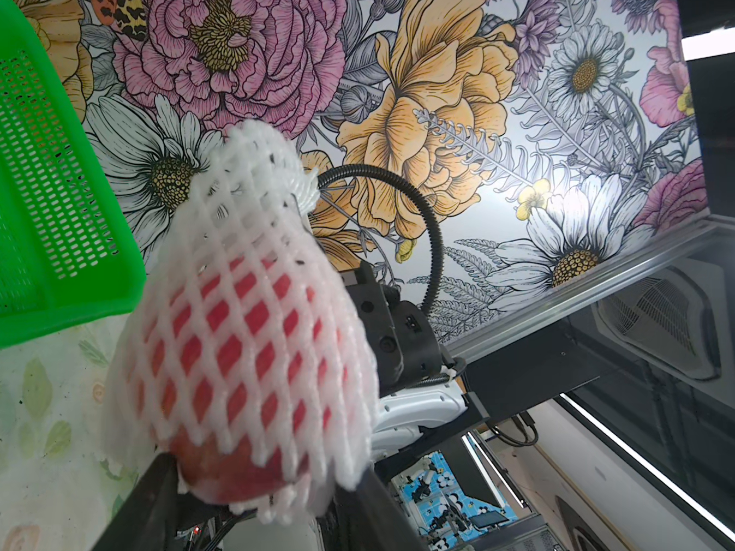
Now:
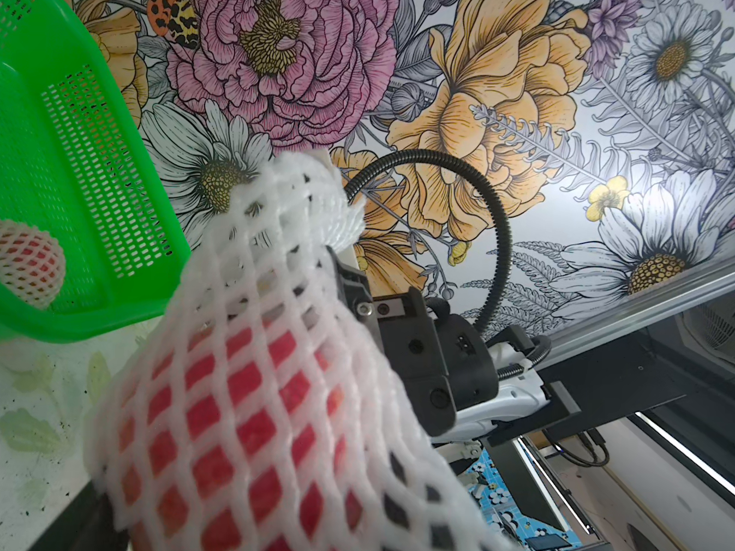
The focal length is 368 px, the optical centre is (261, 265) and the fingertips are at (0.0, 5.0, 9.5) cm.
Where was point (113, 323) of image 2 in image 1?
[53, 325]
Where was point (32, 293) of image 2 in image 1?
out of view
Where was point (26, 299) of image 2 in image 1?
out of view
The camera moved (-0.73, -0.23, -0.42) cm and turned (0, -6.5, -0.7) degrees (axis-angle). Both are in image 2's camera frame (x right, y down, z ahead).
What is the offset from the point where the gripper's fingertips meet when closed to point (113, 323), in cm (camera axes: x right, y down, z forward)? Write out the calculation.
Same point in image 1: (53, 325)
Lens distortion: small
With the camera's turn undone = (53, 325) rotated by (0, 6.5, 0.7) degrees = (104, 320)
Parallax in x = 104 - 113 = -9 px, too small to triangulate
Depth ≈ 24.6 cm
Right of the camera ≈ -9.9 cm
Down from the camera ≈ 3.6 cm
From the fingertips = (right, down, depth) - fingertips = (-9.9, 3.6, 24.6) - (0.0, 5.0, 9.5) = (-9.9, -1.4, 15.1) cm
Between the fingers? no
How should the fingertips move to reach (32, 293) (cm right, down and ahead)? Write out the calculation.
Same point in image 1: out of view, so can't triangulate
Depth ≈ 24.6 cm
Right of the camera = (x - centre x) · depth / focal length = (32 - 261) · 24.6 / 368 = -15.3 cm
Down from the camera = (y - centre y) · depth / focal length = (293 - 265) · 24.6 / 368 = 1.9 cm
From the fingertips = (right, down, depth) - fingertips = (-15.3, 1.9, 24.6) - (0.0, 5.0, 9.5) = (-15.3, -3.1, 15.1) cm
Between the fingers? no
